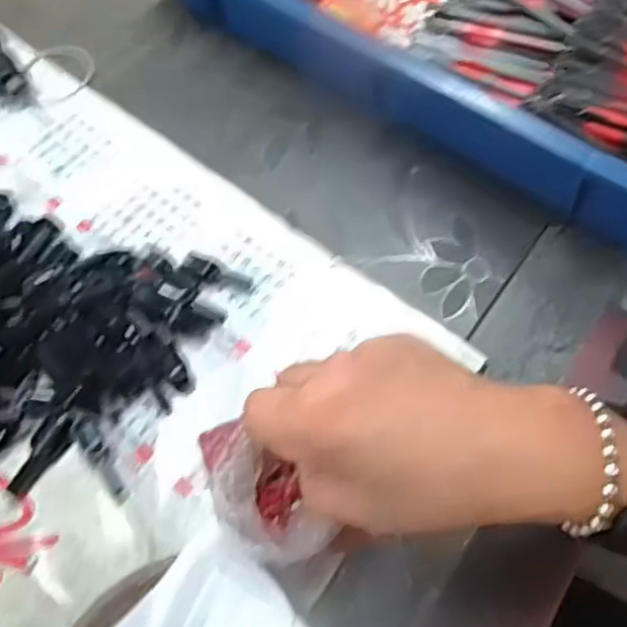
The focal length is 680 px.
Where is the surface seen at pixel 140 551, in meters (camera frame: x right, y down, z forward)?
(-0.077, 0.109, 0.363)

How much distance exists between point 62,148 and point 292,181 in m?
0.156

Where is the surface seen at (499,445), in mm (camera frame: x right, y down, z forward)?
(72, 49, 258)

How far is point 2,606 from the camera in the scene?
0.364 metres

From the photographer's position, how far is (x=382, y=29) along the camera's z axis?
0.480 m

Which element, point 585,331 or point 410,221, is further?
point 410,221

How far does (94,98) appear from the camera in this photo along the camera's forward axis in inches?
19.20

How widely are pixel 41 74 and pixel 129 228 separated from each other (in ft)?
0.481

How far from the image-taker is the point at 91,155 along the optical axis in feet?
1.542

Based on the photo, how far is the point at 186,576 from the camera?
33.5 cm

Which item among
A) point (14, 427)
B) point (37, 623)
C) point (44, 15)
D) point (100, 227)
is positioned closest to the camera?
point (37, 623)

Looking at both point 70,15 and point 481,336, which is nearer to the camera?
point 481,336

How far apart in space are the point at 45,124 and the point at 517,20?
1.104 ft

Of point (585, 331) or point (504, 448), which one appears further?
point (585, 331)

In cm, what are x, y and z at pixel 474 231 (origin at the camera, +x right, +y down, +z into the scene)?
(10.0, -5.1, 40.7)

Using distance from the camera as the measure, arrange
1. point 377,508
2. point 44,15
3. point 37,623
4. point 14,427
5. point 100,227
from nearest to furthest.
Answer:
point 377,508, point 37,623, point 14,427, point 100,227, point 44,15

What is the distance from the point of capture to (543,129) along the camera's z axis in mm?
345

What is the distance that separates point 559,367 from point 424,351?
0.390ft

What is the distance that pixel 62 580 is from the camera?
0.362m

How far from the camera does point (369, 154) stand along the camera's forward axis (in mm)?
438

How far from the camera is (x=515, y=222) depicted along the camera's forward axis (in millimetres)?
407

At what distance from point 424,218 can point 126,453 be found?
0.208m

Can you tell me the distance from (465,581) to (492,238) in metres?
0.187
